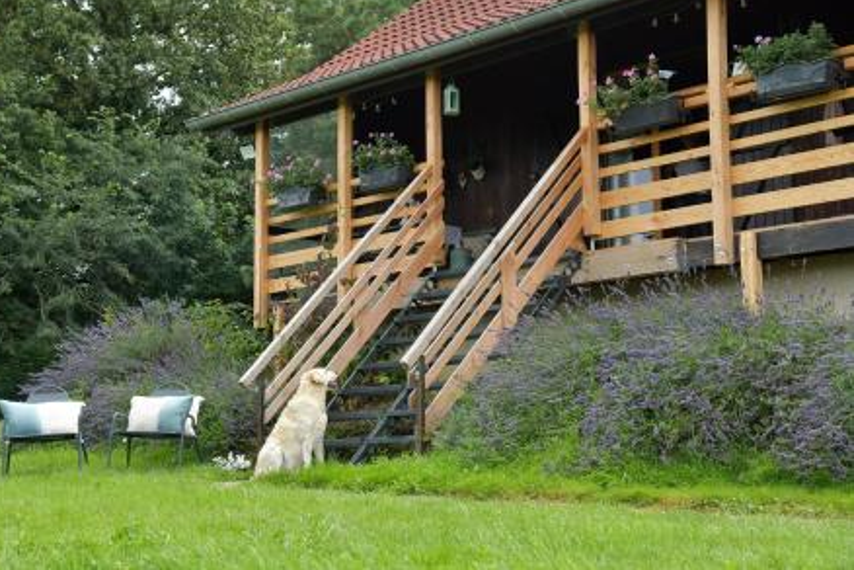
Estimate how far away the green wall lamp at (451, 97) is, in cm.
1261.7
